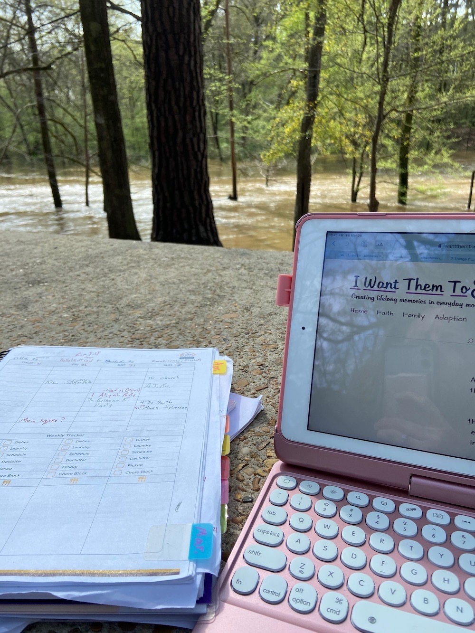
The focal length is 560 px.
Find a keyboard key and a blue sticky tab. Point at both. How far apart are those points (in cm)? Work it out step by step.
Keyboard key: at (265, 558), depth ~ 31.9 cm
Blue sticky tab: at (201, 541), depth ~ 32.8 cm
Offset across the image ~ 3.8 cm
Depth offset = 32.8 - 31.9 = 0.9 cm
Total distance = sqrt(offset across the image**2 + depth offset**2) = sqrt(3.8**2 + 0.9**2) = 3.9 cm
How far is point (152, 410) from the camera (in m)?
0.448
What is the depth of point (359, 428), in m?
0.369
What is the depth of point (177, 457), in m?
0.393
